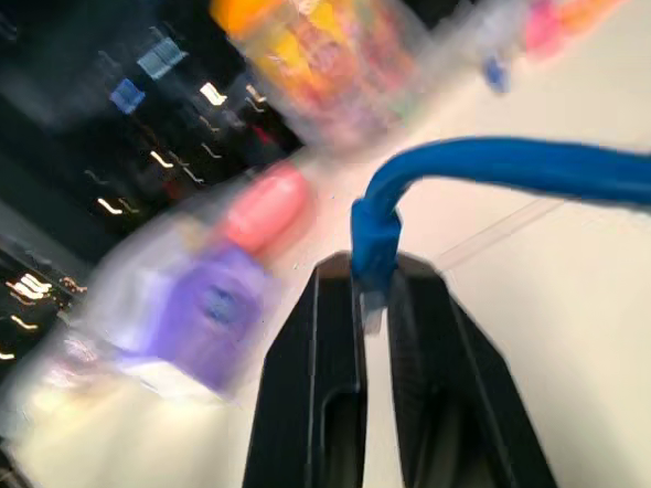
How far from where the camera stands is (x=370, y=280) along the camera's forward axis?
9.0cm

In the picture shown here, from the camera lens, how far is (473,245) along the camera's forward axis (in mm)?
262

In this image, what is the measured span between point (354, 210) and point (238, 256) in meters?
0.327

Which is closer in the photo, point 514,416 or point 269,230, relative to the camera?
point 514,416

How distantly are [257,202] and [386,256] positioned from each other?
0.442 metres

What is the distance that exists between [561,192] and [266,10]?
0.407 m

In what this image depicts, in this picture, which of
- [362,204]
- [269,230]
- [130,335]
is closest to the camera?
[362,204]

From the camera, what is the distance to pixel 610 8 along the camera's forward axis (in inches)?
13.72

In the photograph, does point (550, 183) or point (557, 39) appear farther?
point (557, 39)

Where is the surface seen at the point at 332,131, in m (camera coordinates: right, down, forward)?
(0.008, -0.116, 0.453)

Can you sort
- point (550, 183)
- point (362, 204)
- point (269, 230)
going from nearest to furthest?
1. point (550, 183)
2. point (362, 204)
3. point (269, 230)

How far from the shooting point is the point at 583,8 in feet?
1.222

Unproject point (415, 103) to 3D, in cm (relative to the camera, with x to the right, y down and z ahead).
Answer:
(9.5, -14.8, 46.1)

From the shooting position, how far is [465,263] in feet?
0.844

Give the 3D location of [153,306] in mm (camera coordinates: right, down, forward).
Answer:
(-133, 49, 338)

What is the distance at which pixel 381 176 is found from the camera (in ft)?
0.236

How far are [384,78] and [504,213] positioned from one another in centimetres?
24.1

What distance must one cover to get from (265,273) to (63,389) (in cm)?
30.6

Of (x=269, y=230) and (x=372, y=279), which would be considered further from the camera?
(x=269, y=230)

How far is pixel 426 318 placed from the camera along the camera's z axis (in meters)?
0.072

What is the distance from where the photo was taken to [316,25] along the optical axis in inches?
16.03

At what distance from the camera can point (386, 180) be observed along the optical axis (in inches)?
2.79
